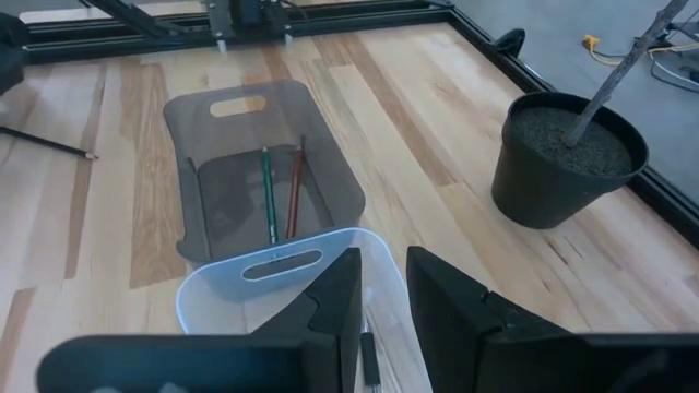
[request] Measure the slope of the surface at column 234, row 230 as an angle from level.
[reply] About 2°.
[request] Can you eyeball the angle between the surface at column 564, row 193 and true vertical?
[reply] About 14°.
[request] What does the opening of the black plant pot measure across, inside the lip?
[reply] About 11 cm.
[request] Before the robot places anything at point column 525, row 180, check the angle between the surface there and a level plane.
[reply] About 78°.
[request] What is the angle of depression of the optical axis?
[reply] About 50°.
